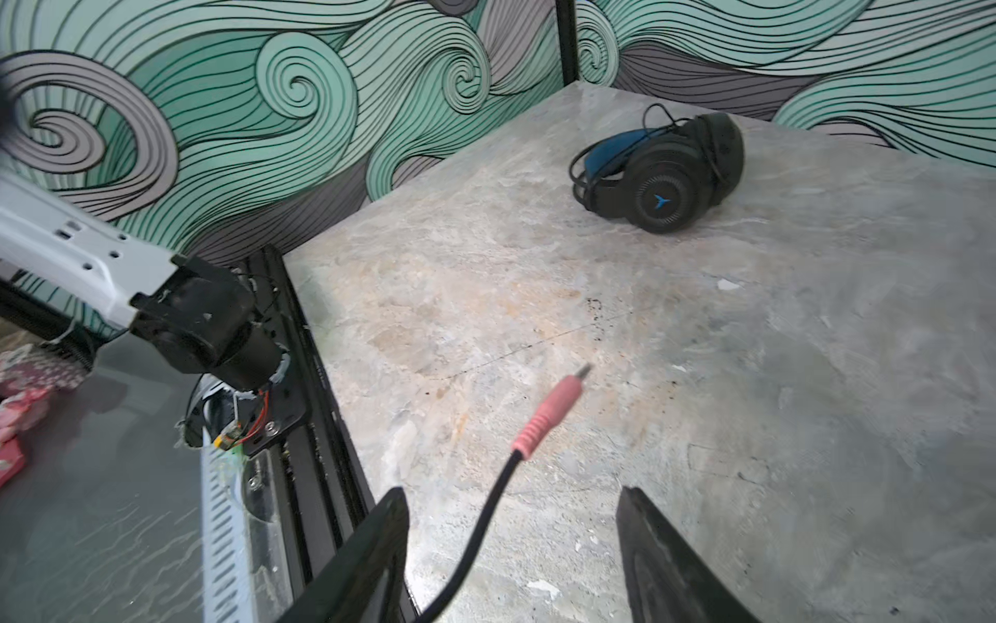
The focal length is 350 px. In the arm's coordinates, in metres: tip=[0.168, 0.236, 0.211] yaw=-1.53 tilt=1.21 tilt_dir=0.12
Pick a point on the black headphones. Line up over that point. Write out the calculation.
Black headphones: pixel (663, 178)
Where the gripper would land: (568, 593)
Error right in the picture ≈ 0.147 m
Error up in the picture ≈ 0.327 m
Picture right, in the arm's axes = (cos(yaw), sin(yaw)) = (cos(-1.53), sin(-1.53)) = (0.041, -0.999)
Picture up, in the arm's axes = (-sin(yaw), cos(yaw)) = (0.999, 0.041)
Move = error right × picture right + error up × picture up = 0.147 × (0.041, -0.999) + 0.327 × (0.999, 0.041) = (0.333, -0.133) m
New position = tip + move = (0.168, 0.236) + (0.333, -0.133) = (0.501, 0.103) m
Distance to move = √(0.333² + (-0.133)²) = 0.359 m
Lined up already (within 0.02 m)? 0.359 ≥ 0.02, so no
